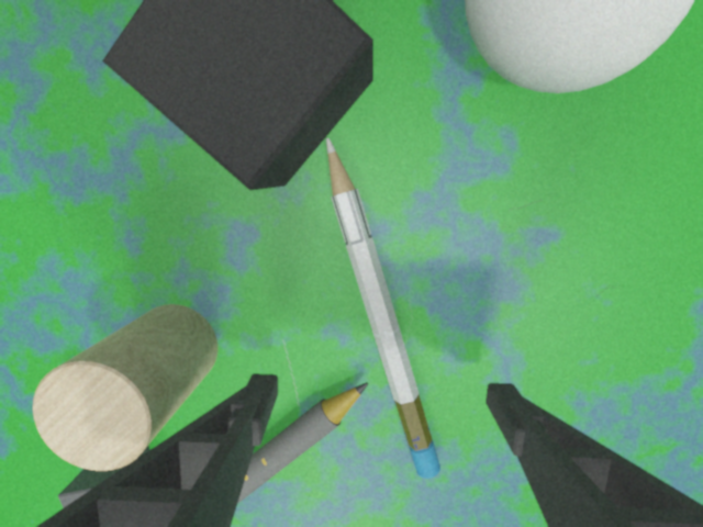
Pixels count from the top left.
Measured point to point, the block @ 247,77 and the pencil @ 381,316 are 8.0 cm apart.
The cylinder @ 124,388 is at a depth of 10.2 cm.
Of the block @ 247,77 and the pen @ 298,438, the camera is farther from the pen.
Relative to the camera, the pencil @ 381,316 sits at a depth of 13.6 cm.
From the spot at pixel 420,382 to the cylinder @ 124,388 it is 9.3 cm.
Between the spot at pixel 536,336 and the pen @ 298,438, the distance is 8.8 cm.
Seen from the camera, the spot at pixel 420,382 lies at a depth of 14.9 cm.
